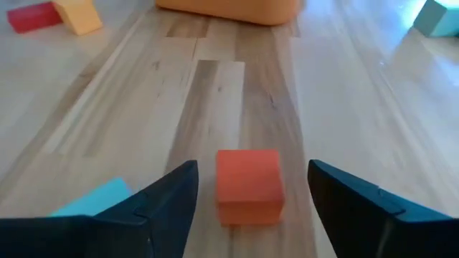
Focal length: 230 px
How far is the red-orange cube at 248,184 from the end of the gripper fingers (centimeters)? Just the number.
0.8

